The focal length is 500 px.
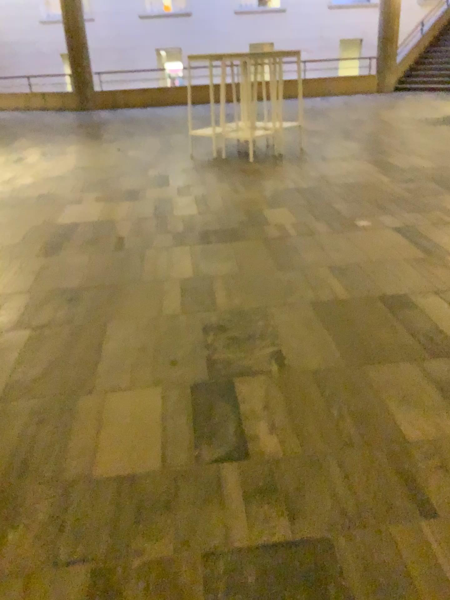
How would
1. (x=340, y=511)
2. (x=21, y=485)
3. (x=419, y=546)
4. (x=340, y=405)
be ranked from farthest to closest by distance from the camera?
(x=340, y=405) > (x=21, y=485) > (x=340, y=511) > (x=419, y=546)

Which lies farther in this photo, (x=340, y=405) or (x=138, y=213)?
(x=138, y=213)

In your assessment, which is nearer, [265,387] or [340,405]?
[340,405]

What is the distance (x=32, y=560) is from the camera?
1.31 metres

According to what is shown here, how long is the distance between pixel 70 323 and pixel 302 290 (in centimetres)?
122

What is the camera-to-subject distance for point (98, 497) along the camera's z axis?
1.50 m

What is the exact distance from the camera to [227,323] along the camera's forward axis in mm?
2430

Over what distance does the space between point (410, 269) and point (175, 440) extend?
1837 millimetres

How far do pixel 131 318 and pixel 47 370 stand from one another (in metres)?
0.52

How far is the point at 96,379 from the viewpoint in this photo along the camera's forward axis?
2.05 meters

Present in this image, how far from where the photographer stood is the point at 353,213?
3939mm

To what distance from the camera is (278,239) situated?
3.48 meters

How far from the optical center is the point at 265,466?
5.16 feet

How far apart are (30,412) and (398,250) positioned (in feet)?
7.70

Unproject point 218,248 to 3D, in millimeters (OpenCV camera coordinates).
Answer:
(-40, -301, 3371)

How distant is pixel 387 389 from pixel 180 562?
1.00 metres

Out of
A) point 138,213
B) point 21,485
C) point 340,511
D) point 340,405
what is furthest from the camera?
point 138,213

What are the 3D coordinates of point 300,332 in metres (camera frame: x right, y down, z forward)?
(0.35, 0.18, 2.31)

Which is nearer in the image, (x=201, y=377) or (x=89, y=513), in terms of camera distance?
(x=89, y=513)

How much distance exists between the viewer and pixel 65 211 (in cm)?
442

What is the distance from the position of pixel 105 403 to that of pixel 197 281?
1.14 m

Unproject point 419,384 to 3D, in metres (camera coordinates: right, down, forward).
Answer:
(0.74, 0.35, 1.91)

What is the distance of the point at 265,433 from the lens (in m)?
1.71
